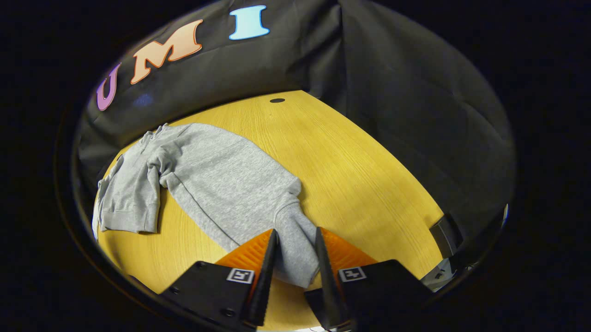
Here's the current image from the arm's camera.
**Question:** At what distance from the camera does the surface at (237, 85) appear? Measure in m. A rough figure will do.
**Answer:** Looks like 0.50 meters.

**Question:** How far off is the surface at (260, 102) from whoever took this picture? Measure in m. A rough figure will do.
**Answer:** It's roughly 0.48 meters from the lens.

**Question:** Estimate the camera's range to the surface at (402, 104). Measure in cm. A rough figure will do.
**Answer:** Its depth is about 41 centimeters.

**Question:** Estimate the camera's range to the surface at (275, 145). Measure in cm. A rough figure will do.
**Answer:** It's 27 centimeters away.

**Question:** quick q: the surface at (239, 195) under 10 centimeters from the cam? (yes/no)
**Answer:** No.

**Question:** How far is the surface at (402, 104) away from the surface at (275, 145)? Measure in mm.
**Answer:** Roughly 520 millimeters.

